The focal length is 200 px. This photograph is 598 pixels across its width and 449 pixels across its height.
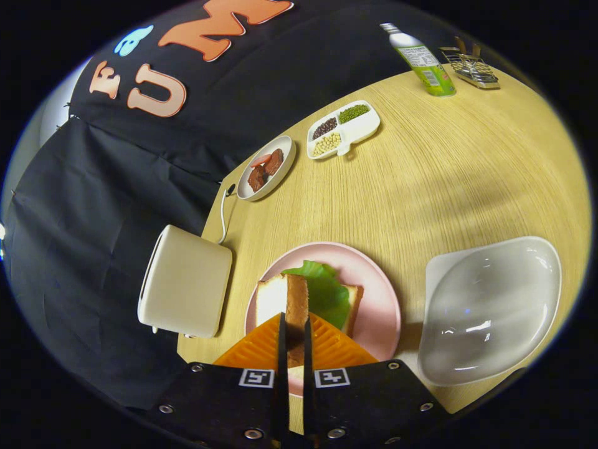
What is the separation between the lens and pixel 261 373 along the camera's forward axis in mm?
59

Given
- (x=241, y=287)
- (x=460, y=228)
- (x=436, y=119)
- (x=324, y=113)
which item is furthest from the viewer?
(x=324, y=113)

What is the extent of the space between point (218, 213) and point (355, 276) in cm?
56.0

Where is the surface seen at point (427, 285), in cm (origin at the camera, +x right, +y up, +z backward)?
(11.0, -5.9, -14.2)

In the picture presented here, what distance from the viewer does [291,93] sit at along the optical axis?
533mm

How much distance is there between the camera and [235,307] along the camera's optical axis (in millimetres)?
331

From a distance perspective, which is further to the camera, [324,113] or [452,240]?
[324,113]

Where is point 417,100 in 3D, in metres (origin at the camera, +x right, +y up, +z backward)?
(0.209, 0.254, -0.248)

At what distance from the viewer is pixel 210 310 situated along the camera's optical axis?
1.043ft

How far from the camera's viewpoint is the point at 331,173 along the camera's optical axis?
32.4 centimetres

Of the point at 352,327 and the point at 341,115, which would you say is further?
the point at 341,115

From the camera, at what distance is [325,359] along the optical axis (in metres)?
0.077

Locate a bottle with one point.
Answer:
[421, 61]

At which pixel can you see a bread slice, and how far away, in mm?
(297, 305), 134 mm

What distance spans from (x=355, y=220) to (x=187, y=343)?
1.914 ft

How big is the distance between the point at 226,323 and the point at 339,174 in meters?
0.364

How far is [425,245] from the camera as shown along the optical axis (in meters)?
0.168

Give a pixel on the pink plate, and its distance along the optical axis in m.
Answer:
(377, 293), 0.169 m

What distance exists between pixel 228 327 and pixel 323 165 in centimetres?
38.3

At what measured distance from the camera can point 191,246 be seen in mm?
330
